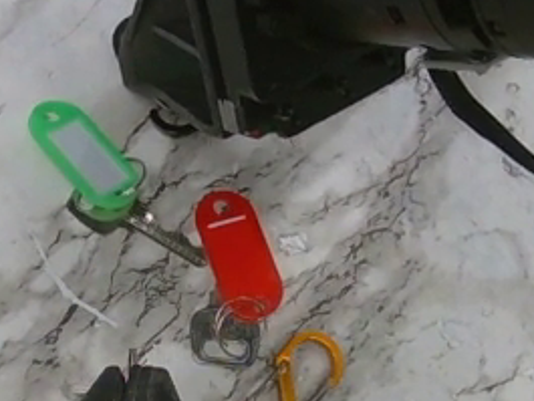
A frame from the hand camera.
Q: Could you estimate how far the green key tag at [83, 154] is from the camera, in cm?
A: 27.5 cm
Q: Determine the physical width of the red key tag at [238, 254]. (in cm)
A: 2.2 cm
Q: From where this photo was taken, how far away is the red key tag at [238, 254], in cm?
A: 27.8 cm
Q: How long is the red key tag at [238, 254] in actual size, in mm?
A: 49 mm
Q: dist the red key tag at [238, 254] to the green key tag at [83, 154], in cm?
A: 6.4 cm
